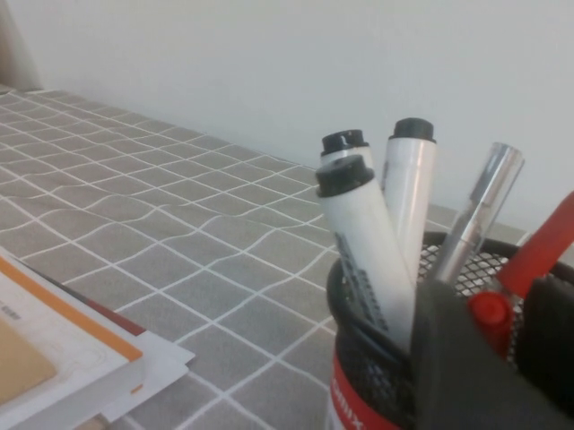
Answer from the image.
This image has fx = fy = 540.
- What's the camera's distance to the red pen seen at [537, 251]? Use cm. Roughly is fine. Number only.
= 18
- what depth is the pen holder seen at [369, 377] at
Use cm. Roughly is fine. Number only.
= 15
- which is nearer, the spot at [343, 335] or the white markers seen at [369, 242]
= white markers seen at [369, 242]
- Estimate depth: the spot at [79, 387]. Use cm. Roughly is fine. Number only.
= 23
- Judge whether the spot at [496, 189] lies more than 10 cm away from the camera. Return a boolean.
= True
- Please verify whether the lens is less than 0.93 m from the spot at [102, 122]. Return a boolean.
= True
